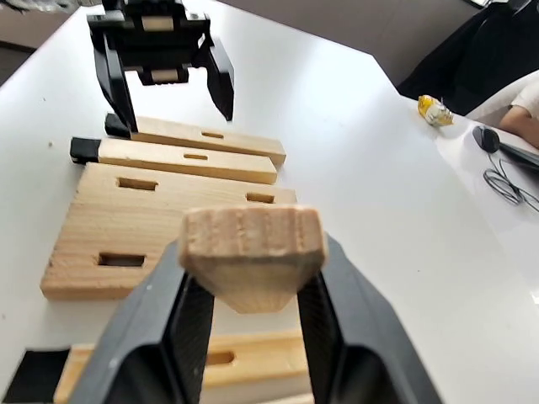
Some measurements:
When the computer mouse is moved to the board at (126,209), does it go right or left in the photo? left
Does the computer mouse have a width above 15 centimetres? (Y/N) N
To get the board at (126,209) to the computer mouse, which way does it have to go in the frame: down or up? up
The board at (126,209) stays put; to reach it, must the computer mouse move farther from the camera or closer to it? closer
